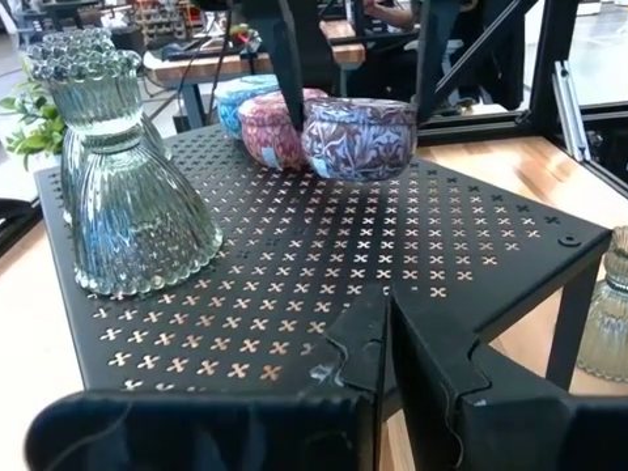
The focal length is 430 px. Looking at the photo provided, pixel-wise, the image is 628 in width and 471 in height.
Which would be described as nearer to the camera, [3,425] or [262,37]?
[262,37]

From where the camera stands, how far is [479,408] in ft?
0.164

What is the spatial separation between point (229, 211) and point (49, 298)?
0.288m

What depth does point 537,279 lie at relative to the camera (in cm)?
16.8

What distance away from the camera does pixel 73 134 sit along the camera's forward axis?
7.43 inches

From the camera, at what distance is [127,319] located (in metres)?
0.178

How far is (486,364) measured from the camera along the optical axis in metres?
0.063

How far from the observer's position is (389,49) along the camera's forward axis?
169.5cm

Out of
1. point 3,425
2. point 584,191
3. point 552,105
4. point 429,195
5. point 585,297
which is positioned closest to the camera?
point 585,297

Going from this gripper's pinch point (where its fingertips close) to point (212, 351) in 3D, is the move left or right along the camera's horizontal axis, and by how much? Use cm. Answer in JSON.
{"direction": "left", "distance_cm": 5.6}

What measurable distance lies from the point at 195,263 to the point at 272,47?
11.6 cm

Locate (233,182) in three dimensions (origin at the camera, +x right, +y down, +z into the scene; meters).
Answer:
(-0.052, -0.035, 0.284)

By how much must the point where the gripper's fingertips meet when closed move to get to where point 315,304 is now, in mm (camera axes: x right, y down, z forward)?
(-18, 8, 64)

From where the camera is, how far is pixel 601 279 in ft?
0.930

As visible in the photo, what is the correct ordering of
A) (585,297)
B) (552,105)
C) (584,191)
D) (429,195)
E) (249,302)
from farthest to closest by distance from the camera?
(552,105) → (584,191) → (429,195) → (585,297) → (249,302)

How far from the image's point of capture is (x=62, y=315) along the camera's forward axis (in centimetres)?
40.9

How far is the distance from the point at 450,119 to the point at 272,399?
27.71 inches

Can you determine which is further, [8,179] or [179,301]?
[8,179]

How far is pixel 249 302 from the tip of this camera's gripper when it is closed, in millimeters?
85

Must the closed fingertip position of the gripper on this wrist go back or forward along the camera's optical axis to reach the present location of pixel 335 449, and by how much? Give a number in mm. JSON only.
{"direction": "back", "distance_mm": 72}

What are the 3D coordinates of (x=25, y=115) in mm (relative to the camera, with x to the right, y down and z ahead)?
(-368, -153, 574)

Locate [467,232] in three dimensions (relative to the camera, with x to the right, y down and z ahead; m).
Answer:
(0.076, -0.002, 0.205)

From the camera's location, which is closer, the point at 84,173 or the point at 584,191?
the point at 84,173

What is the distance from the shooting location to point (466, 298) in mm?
164

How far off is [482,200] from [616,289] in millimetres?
133

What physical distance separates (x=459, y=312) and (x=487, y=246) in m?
0.049

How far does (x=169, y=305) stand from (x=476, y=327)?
12.4 cm
